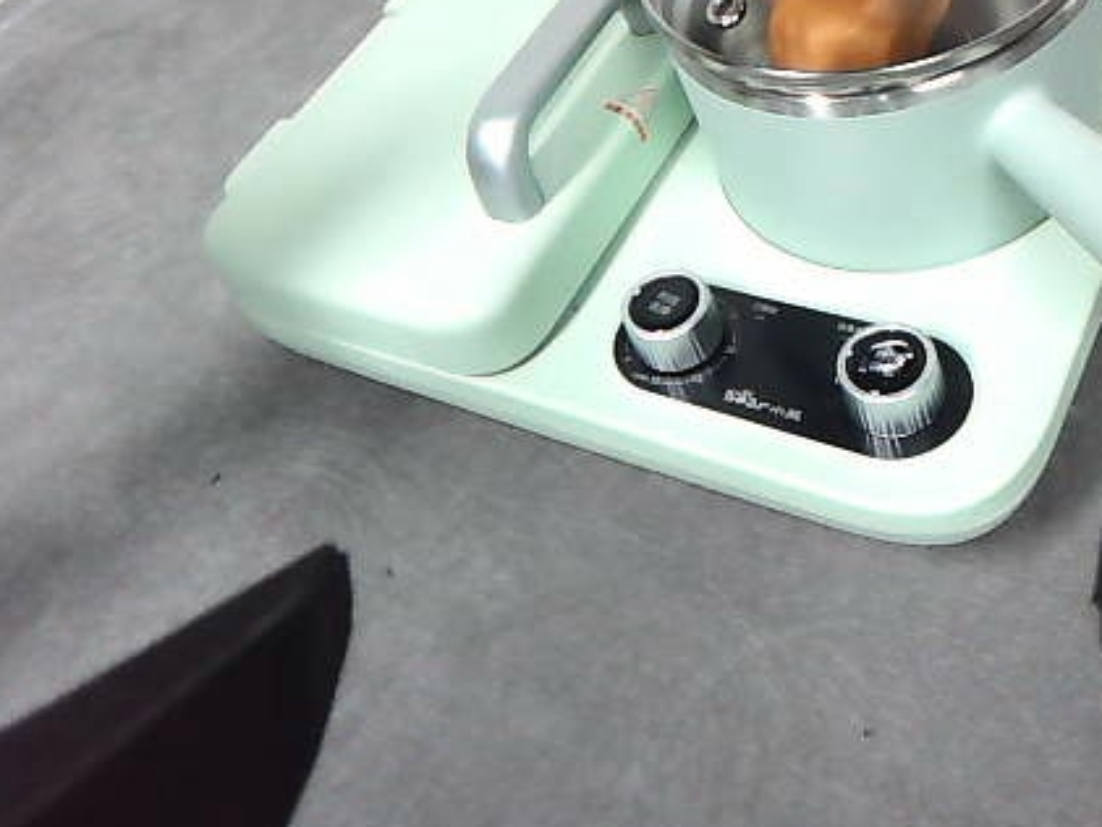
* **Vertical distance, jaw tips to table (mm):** 275
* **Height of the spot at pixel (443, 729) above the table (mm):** 0
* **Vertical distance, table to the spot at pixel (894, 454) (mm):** 55
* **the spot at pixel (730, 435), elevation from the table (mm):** 52
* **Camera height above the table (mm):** 385
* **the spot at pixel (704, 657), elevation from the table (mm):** 0
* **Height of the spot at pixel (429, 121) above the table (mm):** 88
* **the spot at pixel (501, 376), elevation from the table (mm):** 52
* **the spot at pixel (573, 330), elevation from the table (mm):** 54
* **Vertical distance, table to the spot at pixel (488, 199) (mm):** 98
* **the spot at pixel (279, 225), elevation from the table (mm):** 86
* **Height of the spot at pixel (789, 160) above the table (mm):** 110
